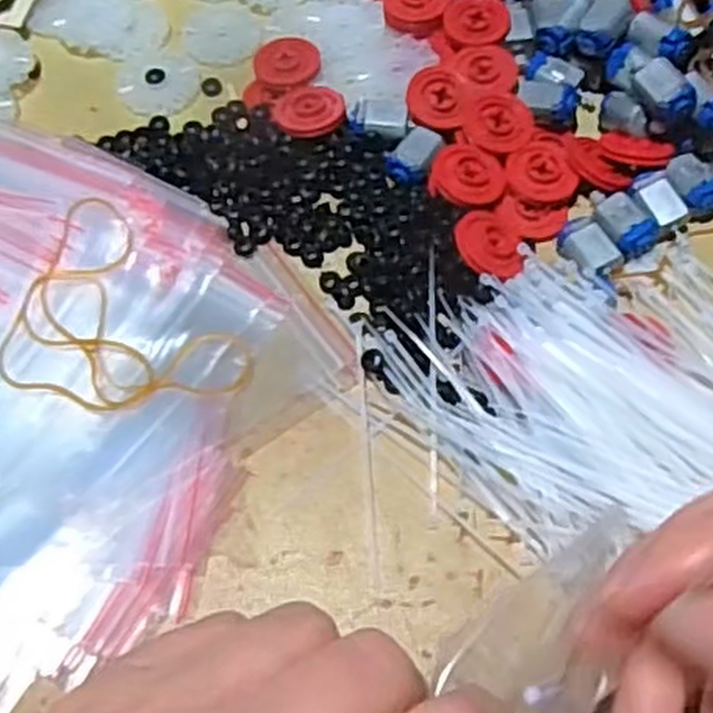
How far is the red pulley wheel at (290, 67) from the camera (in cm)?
43.8
